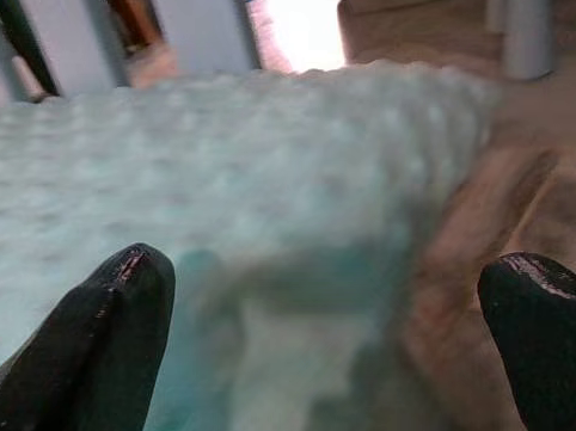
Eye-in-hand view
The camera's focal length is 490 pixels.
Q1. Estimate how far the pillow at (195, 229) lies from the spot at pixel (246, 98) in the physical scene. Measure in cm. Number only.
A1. 9.0

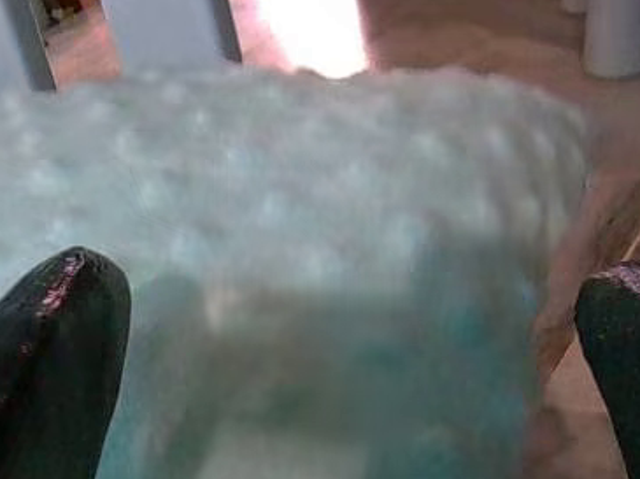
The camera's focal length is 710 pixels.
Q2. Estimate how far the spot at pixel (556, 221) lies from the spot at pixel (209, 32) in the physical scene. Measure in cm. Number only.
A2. 14.0

